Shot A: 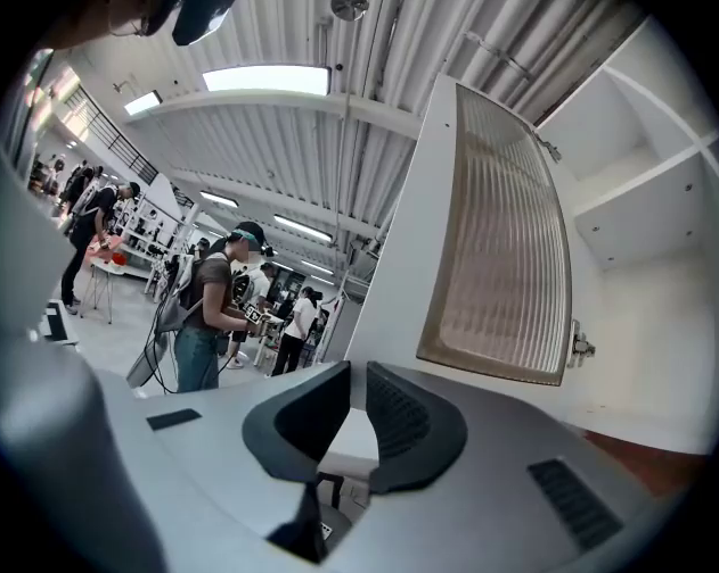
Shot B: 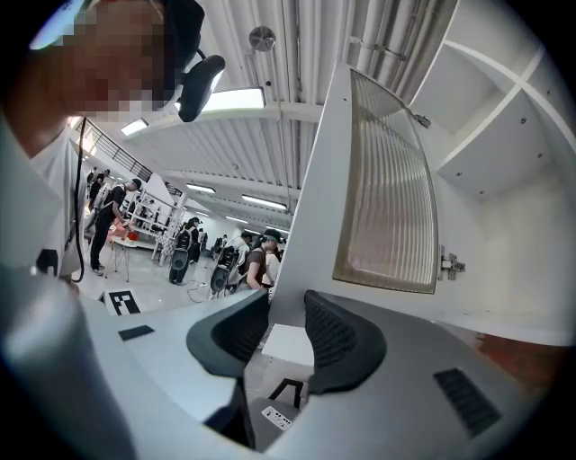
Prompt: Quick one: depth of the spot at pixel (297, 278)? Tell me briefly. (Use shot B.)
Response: Its depth is about 0.10 m.

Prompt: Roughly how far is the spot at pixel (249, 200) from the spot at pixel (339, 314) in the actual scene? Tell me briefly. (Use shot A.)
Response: Looks like 3.11 m.

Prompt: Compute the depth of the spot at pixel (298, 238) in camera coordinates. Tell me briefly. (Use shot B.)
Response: Roughly 0.11 m from the viewpoint.

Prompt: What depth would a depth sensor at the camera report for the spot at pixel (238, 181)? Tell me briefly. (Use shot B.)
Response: Its depth is about 3.33 m.

